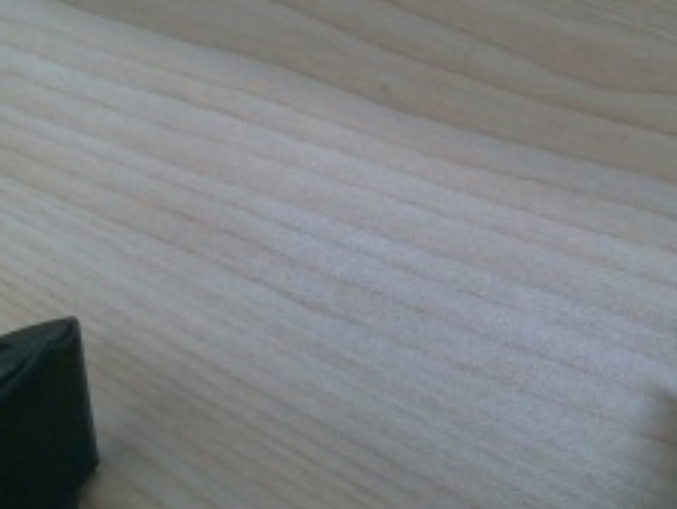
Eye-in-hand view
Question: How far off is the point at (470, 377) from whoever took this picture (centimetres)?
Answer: approximately 10.1 centimetres

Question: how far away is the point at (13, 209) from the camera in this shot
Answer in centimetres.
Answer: approximately 11.9 centimetres

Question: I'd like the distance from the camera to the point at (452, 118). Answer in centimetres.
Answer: approximately 12.8 centimetres

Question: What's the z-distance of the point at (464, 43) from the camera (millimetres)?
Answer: approximately 138 millimetres

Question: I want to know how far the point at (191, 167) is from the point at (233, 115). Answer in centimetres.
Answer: approximately 1.4 centimetres

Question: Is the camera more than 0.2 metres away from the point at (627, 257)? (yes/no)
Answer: no

